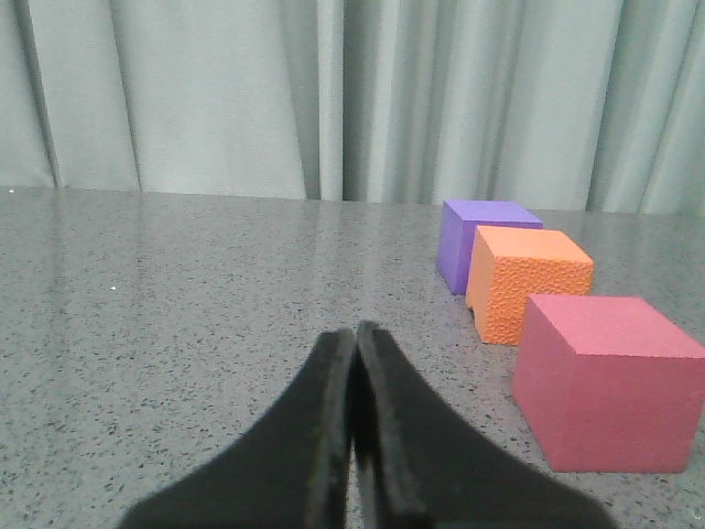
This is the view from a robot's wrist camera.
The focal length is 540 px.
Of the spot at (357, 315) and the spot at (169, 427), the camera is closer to the spot at (169, 427).
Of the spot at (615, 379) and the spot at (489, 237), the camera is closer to the spot at (615, 379).
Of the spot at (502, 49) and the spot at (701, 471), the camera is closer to the spot at (701, 471).
